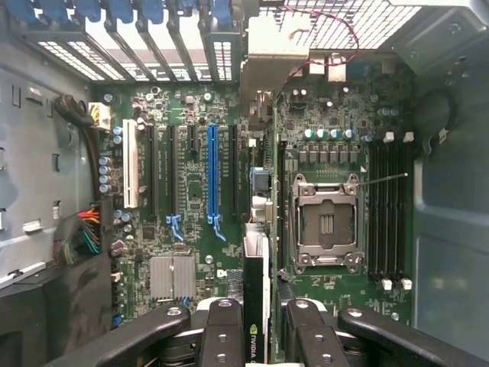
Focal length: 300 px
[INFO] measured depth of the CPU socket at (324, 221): 30.8 cm
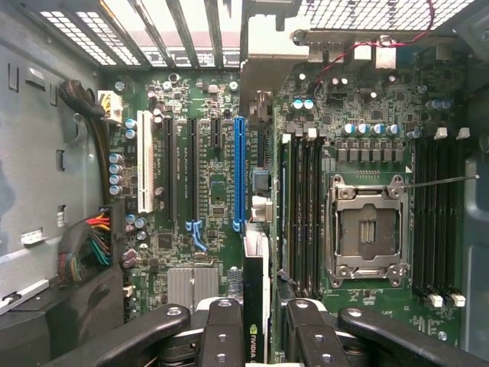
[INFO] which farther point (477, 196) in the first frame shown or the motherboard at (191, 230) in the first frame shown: the motherboard at (191, 230) in the first frame shown
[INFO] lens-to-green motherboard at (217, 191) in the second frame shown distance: 26.9 cm
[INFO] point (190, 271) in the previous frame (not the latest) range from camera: 30.4 cm
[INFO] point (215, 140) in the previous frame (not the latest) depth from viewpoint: 29.8 cm
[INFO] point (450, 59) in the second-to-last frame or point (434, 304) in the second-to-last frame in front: point (450, 59) in the second-to-last frame
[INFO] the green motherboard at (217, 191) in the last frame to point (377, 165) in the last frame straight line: 14.6 cm
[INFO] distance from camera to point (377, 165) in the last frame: 27.1 cm
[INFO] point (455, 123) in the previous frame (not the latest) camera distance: 25.5 cm
